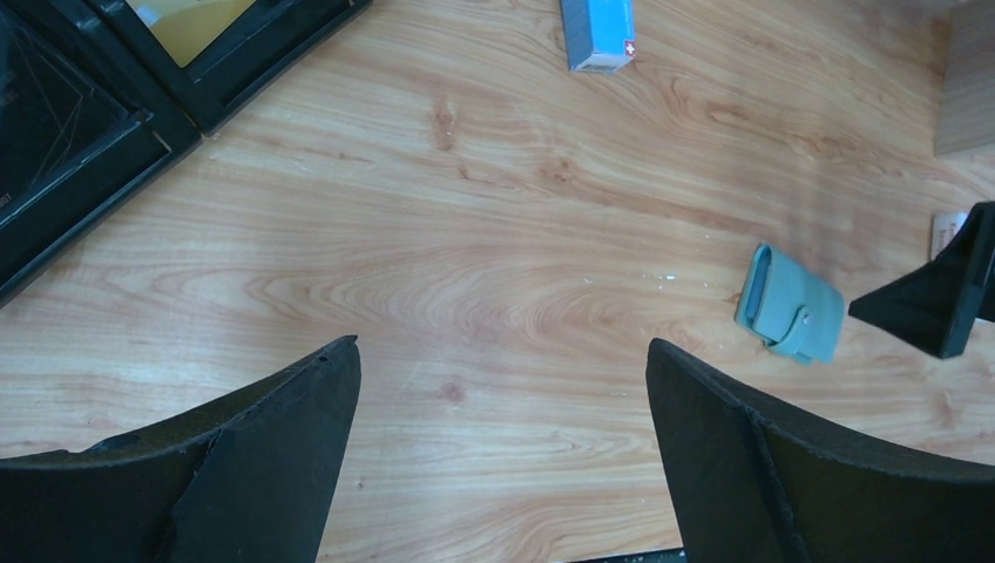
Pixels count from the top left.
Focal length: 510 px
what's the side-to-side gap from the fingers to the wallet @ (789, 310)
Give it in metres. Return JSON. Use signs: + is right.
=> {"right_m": 0.244}
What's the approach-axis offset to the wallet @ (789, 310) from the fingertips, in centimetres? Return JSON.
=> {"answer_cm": 17.8}
